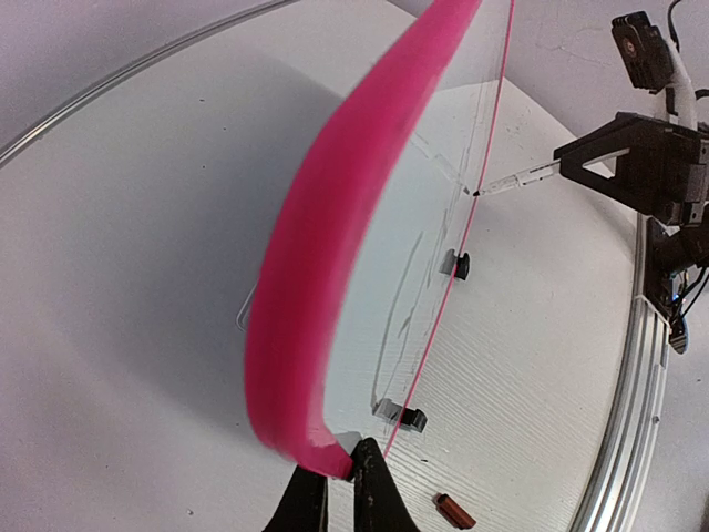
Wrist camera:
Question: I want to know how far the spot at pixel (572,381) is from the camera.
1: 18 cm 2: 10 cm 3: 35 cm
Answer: 3

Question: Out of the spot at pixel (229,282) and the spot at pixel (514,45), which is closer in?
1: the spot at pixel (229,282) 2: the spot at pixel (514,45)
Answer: 1

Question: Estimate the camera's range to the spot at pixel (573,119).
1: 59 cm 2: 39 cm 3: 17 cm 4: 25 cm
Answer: 1

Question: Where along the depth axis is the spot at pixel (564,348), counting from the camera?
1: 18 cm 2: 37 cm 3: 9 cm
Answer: 2

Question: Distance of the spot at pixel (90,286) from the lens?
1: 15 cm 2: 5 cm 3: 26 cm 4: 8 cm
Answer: 3

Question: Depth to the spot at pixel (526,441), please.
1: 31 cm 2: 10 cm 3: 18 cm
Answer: 1

